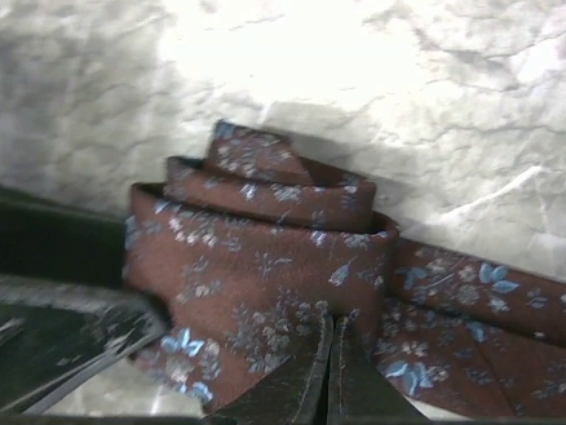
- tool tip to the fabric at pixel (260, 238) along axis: 12 mm
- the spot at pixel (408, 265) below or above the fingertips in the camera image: Above
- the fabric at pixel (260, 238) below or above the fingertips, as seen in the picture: Above
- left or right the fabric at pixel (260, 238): Left
